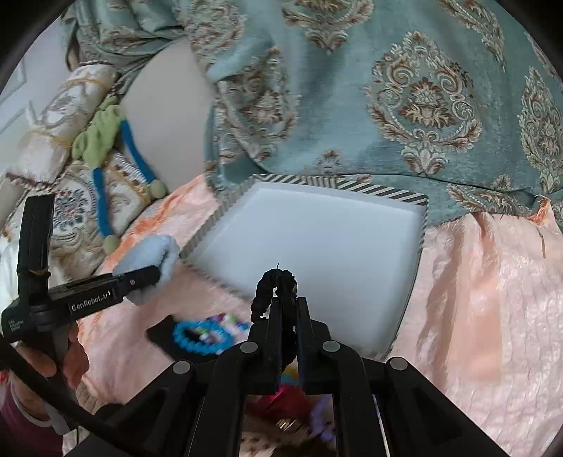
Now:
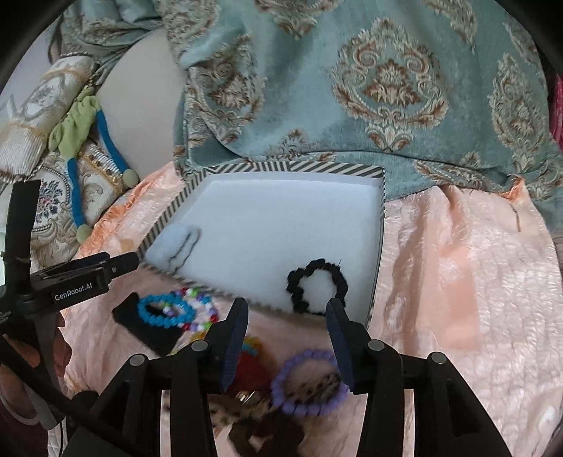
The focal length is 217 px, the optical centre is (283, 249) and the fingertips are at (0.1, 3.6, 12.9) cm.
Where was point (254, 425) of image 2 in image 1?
[293, 451]
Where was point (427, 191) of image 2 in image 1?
[461, 220]
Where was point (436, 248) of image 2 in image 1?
[469, 281]
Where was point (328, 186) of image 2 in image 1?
[370, 208]
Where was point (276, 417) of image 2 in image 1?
[313, 444]
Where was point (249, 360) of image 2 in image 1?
[289, 391]
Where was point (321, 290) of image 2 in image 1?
[354, 320]
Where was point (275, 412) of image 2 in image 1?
[313, 439]
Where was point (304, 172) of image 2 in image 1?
[348, 191]
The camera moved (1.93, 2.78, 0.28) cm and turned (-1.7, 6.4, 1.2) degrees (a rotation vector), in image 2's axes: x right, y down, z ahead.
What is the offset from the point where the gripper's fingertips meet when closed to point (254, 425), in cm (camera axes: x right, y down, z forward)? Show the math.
In image 1: (293, 451)
Lens distortion: too large to triangulate
Estimated depth ≈ 11.7 cm
Right of the camera ≈ -2.1 cm
Down from the camera ≈ 12.6 cm
Offset = (right, down, depth) - fingertips = (-2.1, 12.6, 11.7) - (0.1, 3.6, 12.9) = (-2.2, 9.0, -1.2) cm
Would the fingertips close on that exact spot? no
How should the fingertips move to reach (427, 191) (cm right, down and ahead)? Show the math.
In image 1: (461, 220)
Lens distortion: too large to triangulate
Estimated depth ≈ 24.2 cm
Right of the camera ≈ 19.6 cm
Down from the camera ≈ -8.0 cm
Offset = (right, down, depth) - fingertips = (19.6, -8.0, 24.2) - (0.1, 3.6, 12.9) = (19.5, -11.6, 11.3) cm
Would the fingertips close on that exact spot? no
